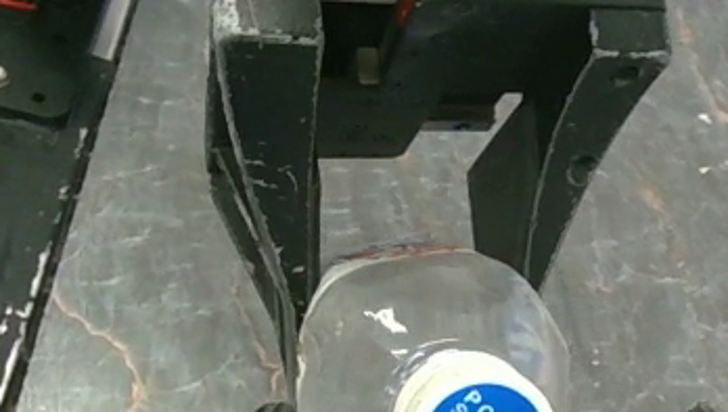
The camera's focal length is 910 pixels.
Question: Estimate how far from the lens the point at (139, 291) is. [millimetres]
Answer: 462

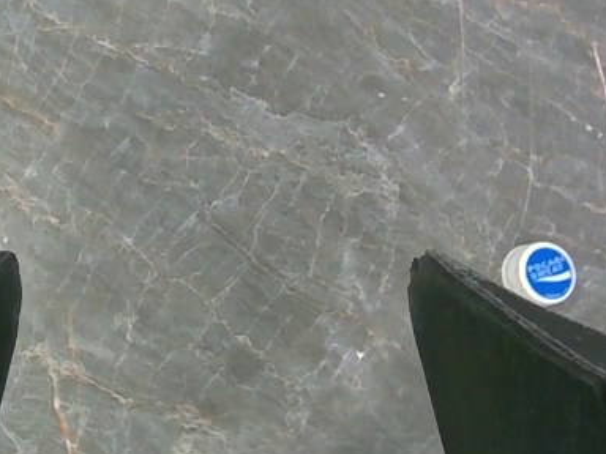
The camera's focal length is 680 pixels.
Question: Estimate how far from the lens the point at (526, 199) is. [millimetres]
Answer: 359

